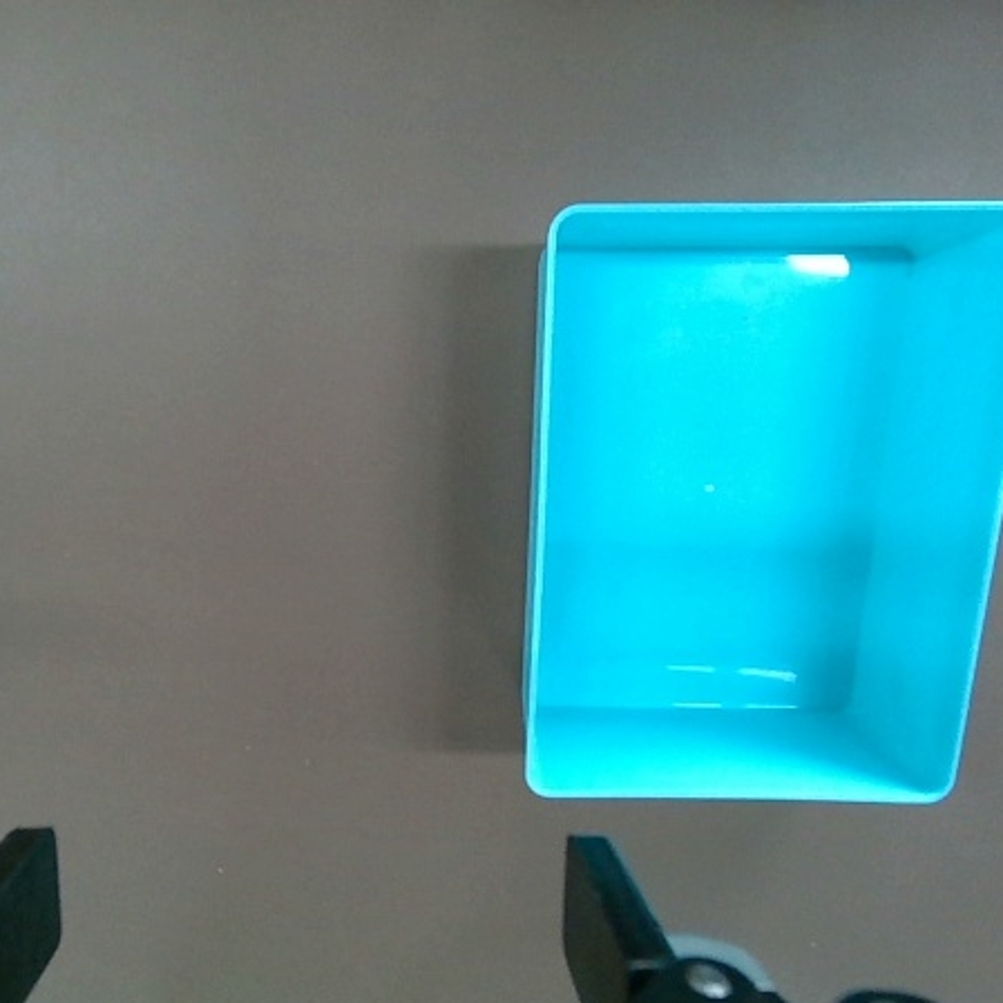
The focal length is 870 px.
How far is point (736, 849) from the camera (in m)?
0.606
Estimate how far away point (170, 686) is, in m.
0.597
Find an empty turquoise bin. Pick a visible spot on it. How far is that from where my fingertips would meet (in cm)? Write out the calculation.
Where the fingertips would meet: at (319, 854), depth ≈ 16.4 cm
Empty turquoise bin: at (727, 514), depth ≈ 54.8 cm
Ahead = object depth - fingertip depth = 54.8 - 16.4 = 38.4 cm
Right of the fingertips ≈ 23.4 cm
Down from the fingertips ≈ -7.6 cm
Total distance = sqrt(ahead^2 + right^2 + down^2) = sqrt(38.4^2 + 23.4^2 + (-7.6)^2) = 45.6 cm
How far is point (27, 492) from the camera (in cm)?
56.9
